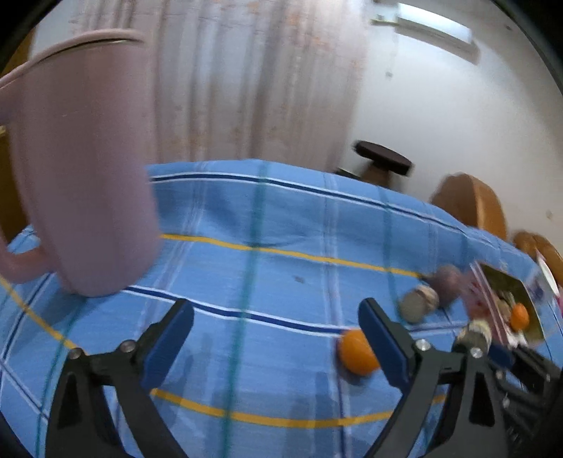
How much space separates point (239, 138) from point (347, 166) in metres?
1.74

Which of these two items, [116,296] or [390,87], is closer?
[116,296]

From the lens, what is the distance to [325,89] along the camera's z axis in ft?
4.64

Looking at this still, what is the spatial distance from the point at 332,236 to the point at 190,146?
855 mm

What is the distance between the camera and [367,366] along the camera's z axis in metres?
0.13

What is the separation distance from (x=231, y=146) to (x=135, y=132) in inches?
38.32

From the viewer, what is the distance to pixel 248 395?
0.12 meters

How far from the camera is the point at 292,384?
127mm

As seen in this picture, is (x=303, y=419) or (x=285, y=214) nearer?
(x=303, y=419)

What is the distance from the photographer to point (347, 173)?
7.807ft

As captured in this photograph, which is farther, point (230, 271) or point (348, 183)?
point (348, 183)

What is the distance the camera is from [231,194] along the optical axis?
23.6 centimetres

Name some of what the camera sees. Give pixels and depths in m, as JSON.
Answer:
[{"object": "orange", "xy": [356, 352], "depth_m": 0.132}]

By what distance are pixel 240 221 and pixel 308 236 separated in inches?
2.97

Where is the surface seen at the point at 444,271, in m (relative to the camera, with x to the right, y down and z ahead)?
(0.194, 0.034, 0.189)

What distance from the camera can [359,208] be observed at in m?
0.24

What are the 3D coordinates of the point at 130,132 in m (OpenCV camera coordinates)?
(-0.110, -0.082, 0.120)

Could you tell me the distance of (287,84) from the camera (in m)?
1.04
